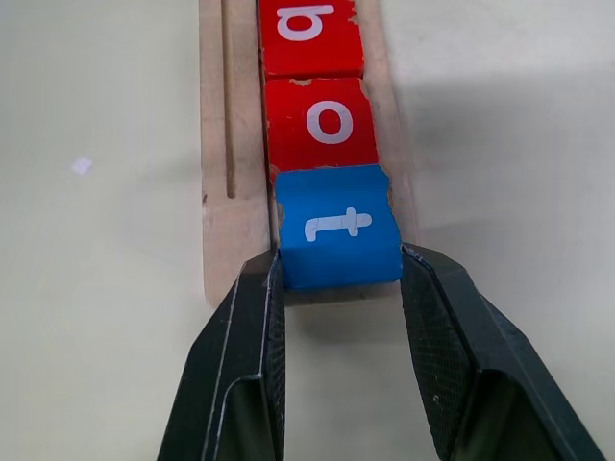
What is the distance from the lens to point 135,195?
0.376ft

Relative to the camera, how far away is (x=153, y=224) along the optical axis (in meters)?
0.112

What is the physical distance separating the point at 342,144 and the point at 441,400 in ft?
0.239

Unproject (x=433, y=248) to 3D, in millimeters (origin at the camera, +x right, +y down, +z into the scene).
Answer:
(40, 6, 115)

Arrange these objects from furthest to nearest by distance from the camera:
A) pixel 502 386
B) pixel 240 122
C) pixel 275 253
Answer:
pixel 240 122
pixel 275 253
pixel 502 386

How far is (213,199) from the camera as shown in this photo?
0.114 m

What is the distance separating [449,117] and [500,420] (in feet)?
0.327

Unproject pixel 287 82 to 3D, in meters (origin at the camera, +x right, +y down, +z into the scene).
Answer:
(-0.005, -0.046, 0.118)

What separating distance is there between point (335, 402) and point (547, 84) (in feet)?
0.435

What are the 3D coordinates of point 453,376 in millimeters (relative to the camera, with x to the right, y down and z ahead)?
(26, 25, 64)

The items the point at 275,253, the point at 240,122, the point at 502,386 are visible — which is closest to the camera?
the point at 502,386

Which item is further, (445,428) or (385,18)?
(385,18)

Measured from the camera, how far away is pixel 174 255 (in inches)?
4.33

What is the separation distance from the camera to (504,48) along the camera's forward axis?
13.9cm

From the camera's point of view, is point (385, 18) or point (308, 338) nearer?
point (308, 338)

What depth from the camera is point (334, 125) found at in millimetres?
114

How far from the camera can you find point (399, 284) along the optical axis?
10.0 cm

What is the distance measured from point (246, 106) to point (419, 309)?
82 mm

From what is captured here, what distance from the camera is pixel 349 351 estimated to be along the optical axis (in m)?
0.098

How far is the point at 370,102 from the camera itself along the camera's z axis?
0.411 ft

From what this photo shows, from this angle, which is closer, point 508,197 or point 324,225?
point 324,225

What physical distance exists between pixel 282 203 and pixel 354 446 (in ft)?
0.189
